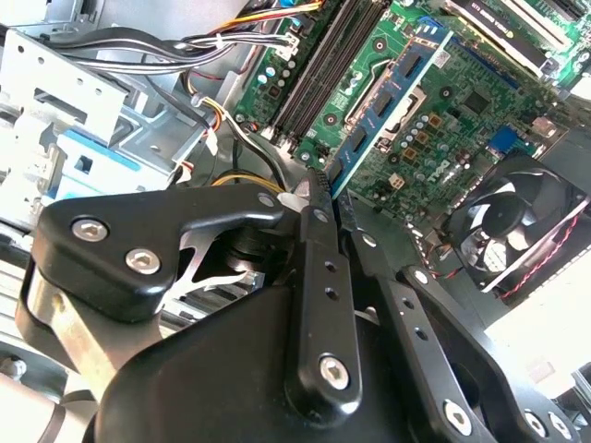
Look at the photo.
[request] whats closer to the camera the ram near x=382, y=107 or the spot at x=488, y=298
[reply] Should be the ram near x=382, y=107.
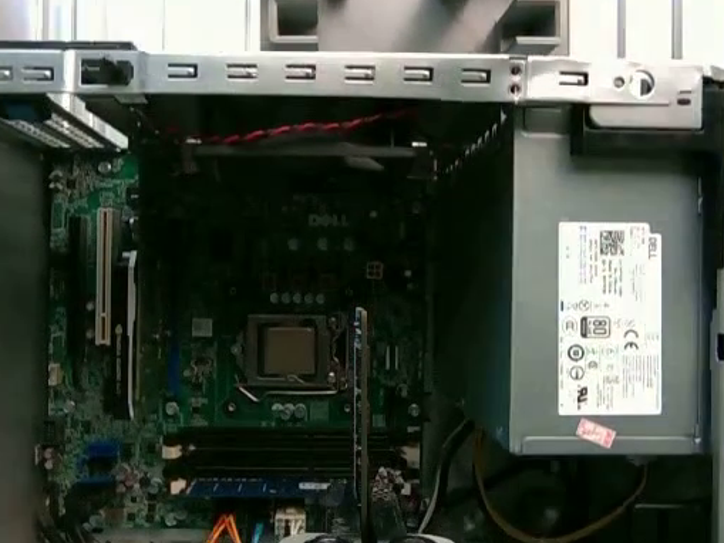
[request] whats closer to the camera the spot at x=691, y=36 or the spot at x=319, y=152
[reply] Should be the spot at x=319, y=152.
